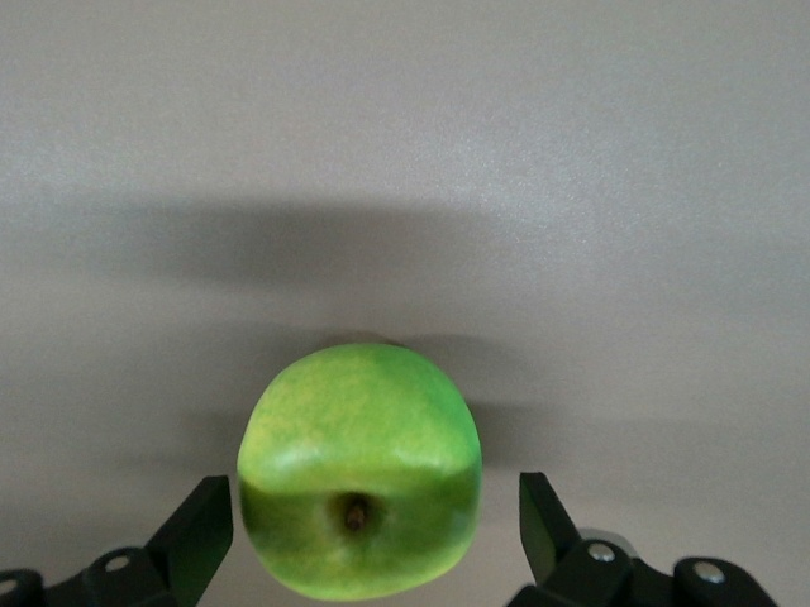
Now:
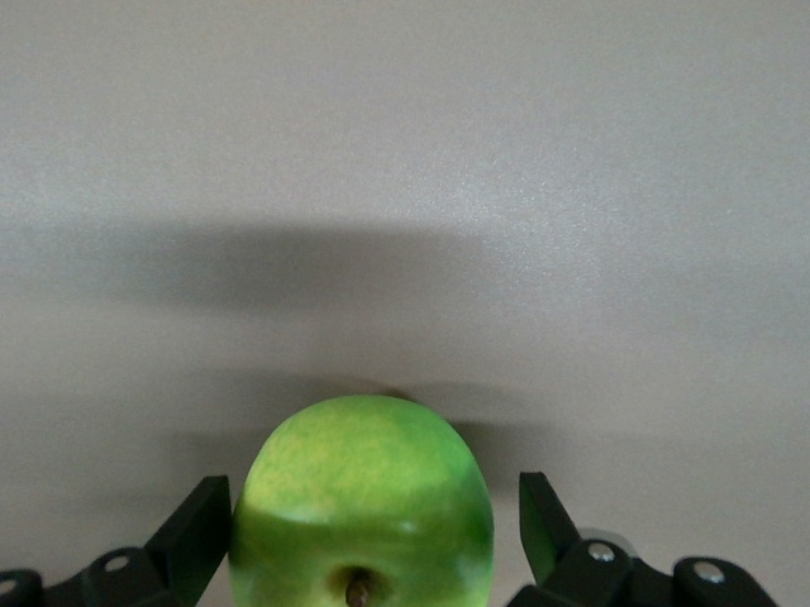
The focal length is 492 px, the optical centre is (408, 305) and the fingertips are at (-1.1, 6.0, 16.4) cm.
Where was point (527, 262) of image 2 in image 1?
[530, 239]
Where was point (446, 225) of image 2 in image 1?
[451, 205]
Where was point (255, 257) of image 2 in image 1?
[259, 235]
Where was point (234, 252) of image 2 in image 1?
[239, 229]
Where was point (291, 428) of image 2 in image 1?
[283, 377]
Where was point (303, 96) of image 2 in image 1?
[308, 88]
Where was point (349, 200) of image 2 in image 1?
[355, 181]
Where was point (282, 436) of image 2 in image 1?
[275, 385]
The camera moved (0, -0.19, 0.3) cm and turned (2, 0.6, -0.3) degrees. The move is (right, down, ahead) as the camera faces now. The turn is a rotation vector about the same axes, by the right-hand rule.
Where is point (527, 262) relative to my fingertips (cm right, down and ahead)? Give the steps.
Same point in image 1: (530, 239)
Lens distortion: small
With the camera's turn undone = (530, 239) rotated by (-2, -0.6, 0.3) degrees = (524, 257)
Disparity in y = 257 - 262 = -5 px, too small to triangulate
Estimated depth ~ 17.8 cm
Right of the camera = (x - centre x) * depth / focal length = (527 - 408) * 17.8 / 492 = 4.3 cm
Down from the camera = (y - centre y) * depth / focal length = (262 - 305) * 17.8 / 492 = -1.6 cm
Offset = (right, down, depth) - fingertips = (4.3, -1.6, 17.8) - (-1.1, 6.0, 16.4) = (5.4, -7.6, 1.4) cm
Between the fingers? no
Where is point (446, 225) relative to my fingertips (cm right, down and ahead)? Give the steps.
Same point in image 1: (451, 205)
Lens distortion: small
With the camera's turn undone = (451, 205) rotated by (-2, -0.6, 0.3) degrees = (446, 223)
Disparity in y = 223 - 225 = -2 px, too small to triangulate
Estimated depth ~ 17.7 cm
Right of the camera = (x - centre x) * depth / focal length = (446 - 408) * 17.7 / 492 = 1.4 cm
Down from the camera = (y - centre y) * depth / focal length = (225 - 305) * 17.7 / 492 = -2.9 cm
Offset = (right, down, depth) - fingertips = (1.4, -2.9, 17.7) - (-1.1, 6.0, 16.4) = (2.5, -8.9, 1.3) cm
Between the fingers? no
